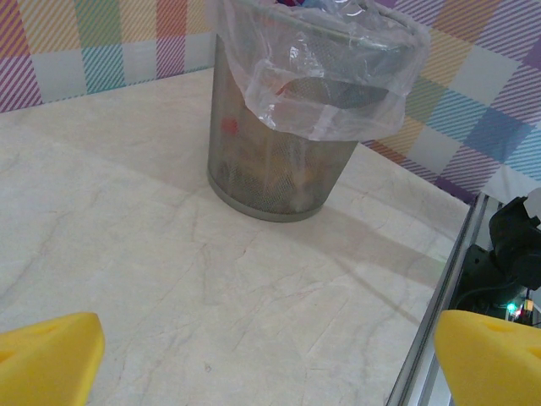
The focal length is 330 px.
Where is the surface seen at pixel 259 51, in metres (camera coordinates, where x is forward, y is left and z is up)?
(0.334, 0.006, 0.155)

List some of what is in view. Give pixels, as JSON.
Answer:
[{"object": "clear liner", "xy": [338, 110]}]

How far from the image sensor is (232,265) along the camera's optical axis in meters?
0.433

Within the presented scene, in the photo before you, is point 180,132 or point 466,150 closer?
point 180,132

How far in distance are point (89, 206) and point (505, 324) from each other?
474mm

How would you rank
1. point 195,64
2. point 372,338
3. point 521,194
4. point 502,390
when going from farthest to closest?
point 195,64
point 521,194
point 372,338
point 502,390

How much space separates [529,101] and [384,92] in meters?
0.457

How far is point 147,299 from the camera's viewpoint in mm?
372

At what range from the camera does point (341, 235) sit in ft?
1.712

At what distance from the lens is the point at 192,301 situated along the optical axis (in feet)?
1.255

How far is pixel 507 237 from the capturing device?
1.354ft

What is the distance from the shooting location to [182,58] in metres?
0.824

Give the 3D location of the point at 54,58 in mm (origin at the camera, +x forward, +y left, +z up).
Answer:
(588, 378, 260)

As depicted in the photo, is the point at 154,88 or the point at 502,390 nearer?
the point at 502,390

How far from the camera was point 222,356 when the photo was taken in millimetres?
345

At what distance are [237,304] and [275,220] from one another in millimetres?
158

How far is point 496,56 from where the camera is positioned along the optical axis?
2.012 ft

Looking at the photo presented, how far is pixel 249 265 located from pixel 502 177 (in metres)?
0.596
